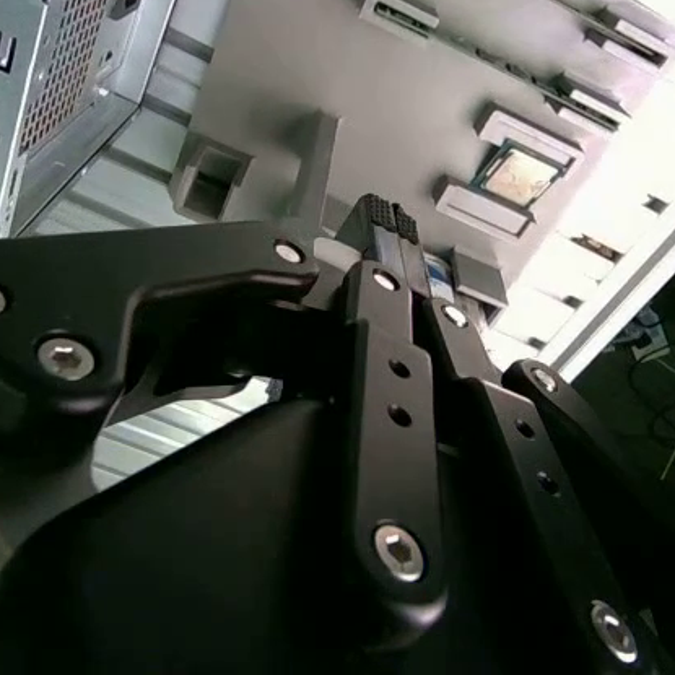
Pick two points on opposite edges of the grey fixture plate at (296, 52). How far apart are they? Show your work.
Actual size ≈ 21.3 cm
Edges: (227, 18), (602, 149)
Apparent size = √((602 − 227)² + (149 − 18)²) = 397 px
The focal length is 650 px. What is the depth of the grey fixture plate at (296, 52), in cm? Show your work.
Distance = focal length × actual size / apparent size = 650 × 21.3 / 397 = 34.9 cm
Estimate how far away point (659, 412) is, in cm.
153.5
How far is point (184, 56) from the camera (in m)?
0.344
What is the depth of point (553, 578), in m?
0.071
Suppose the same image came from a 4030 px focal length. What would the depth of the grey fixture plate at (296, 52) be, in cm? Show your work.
Distance = focal length × actual size / apparent size = 4030 × 21.3 / 397 = 216.2 cm
